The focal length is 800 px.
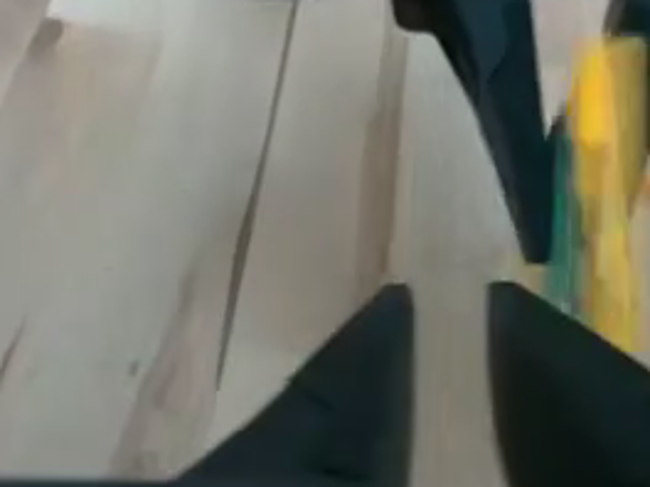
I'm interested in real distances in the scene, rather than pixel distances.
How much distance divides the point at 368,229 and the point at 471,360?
0.052 metres

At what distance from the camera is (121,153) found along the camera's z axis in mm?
258

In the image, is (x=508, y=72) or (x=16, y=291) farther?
(x=16, y=291)

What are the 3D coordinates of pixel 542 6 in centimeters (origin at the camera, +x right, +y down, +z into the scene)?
(9.1, -9.9, 32.0)

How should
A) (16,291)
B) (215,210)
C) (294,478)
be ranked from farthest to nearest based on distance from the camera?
(215,210) > (16,291) > (294,478)

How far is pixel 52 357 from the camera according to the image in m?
0.222

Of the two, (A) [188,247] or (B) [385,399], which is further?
(A) [188,247]

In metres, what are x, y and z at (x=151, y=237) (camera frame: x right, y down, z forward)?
(-0.052, -0.002, 0.244)

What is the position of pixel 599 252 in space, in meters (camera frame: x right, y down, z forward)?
(0.047, 0.001, 0.133)

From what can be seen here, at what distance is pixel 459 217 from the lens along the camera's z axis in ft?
0.857

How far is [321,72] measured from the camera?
0.939 ft

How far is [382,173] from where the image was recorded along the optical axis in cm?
26.6

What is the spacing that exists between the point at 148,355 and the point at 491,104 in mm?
121

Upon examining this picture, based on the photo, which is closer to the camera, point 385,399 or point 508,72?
point 385,399

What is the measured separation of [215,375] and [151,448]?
0.082 feet

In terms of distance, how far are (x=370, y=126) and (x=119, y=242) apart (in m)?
0.093

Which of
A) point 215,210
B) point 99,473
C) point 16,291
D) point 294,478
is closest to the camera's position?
point 294,478

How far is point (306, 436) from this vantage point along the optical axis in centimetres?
6.6

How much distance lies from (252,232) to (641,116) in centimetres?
13.3

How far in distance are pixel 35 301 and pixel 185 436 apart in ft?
0.189

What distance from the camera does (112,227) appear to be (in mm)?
244

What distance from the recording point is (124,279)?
0.236 m

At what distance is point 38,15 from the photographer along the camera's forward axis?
28.4cm
